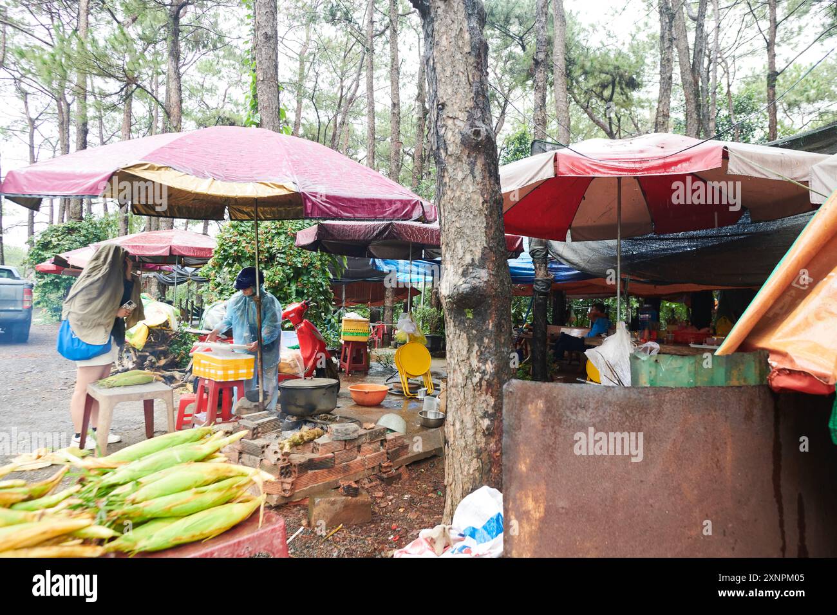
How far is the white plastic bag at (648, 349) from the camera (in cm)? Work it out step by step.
Edges: (633, 348), (660, 348)
Actual span ≈ 24.0 cm
Apparent span = 660 - 633 = 27 px
Focal length ≈ 470 px
Depth = focal length * actual span / apparent span = 470 * 24.0 / 27 = 417.8 cm
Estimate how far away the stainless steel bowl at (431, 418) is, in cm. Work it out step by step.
Edges: (419, 419), (445, 419)
Actual span ≈ 31.9 cm
Apparent span = 445 - 419 = 26 px
Depth = focal length * actual span / apparent span = 470 * 31.9 / 26 = 576.7 cm
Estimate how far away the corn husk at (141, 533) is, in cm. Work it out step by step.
Edges: (105, 546), (178, 520)
Actual span ≈ 26.6 cm
Apparent span = sqrt((178 - 105)^2 + (546 - 520)^2) = 77 px
Depth = focal length * actual span / apparent span = 470 * 26.6 / 77 = 162.4 cm
